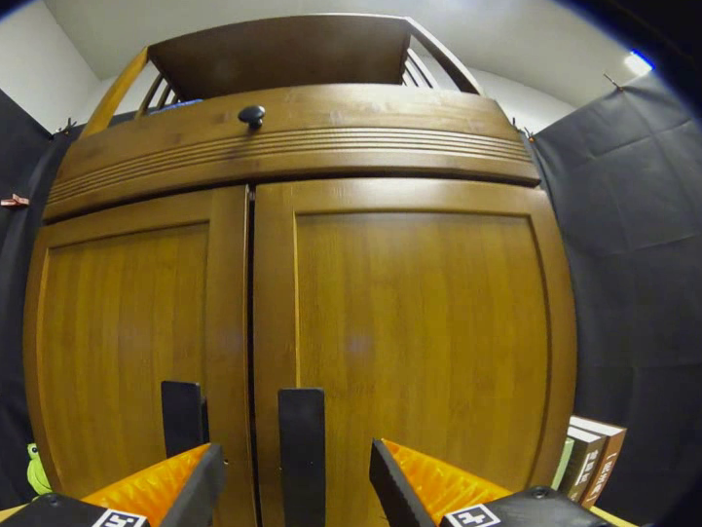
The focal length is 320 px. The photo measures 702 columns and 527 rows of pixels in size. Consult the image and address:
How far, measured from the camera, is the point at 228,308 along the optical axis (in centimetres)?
22.4

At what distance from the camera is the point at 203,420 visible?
0.192 metres

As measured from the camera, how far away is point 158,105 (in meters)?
0.540

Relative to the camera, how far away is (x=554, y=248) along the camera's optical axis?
0.248 m

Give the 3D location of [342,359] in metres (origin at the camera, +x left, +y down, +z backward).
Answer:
(0.005, 0.079, -0.217)

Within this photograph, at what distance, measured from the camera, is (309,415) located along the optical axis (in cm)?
17.5

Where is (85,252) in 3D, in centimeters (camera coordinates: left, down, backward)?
(25.9, -2.3, -22.8)

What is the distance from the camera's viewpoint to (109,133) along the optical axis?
0.919 feet

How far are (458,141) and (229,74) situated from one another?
0.654 m

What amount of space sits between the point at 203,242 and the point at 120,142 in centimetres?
21.2

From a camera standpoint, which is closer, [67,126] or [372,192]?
[372,192]

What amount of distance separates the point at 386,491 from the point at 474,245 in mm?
211

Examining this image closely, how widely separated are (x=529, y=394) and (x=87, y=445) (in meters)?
0.413

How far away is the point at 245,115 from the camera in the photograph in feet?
0.862

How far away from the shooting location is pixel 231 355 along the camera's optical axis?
21.3 cm

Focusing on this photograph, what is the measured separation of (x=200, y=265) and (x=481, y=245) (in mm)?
233

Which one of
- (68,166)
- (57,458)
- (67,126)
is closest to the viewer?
(57,458)

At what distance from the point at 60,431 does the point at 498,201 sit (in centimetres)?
50.3

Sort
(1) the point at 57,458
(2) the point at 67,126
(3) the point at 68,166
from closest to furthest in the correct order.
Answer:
(1) the point at 57,458
(3) the point at 68,166
(2) the point at 67,126

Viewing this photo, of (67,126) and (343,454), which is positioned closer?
(343,454)

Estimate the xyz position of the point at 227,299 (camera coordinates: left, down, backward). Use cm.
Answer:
(9.5, 3.1, -22.6)

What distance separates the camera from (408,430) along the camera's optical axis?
0.202 meters
